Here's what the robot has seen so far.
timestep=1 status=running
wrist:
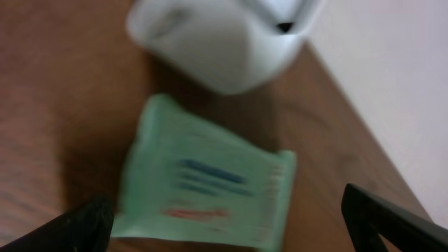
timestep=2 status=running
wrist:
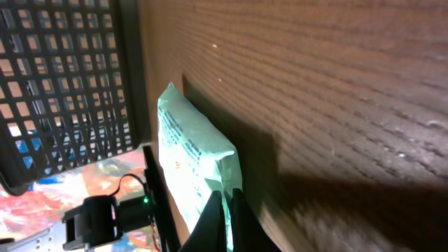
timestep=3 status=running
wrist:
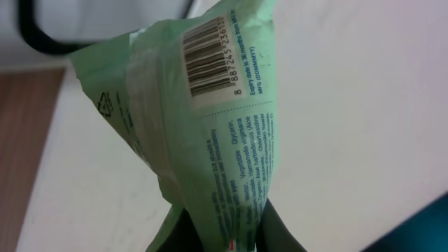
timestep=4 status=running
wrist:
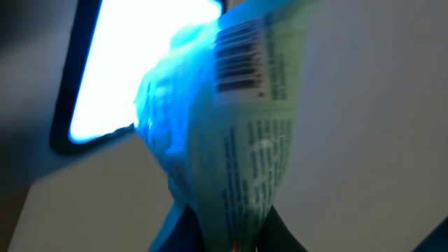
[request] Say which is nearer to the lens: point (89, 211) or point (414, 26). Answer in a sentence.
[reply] The nearer one is point (414, 26).
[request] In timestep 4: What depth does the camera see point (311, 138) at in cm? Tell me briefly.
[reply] Around 17.0 centimeters.
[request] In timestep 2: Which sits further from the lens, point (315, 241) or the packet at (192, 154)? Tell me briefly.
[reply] The packet at (192, 154), by depth.
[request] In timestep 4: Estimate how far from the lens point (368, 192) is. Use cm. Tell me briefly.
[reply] Maybe 18.4 centimeters.
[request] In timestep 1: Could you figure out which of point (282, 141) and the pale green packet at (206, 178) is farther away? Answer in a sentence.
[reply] Point (282, 141) is further.
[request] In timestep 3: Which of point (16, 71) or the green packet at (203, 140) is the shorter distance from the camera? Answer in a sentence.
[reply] The green packet at (203, 140) is nearer.
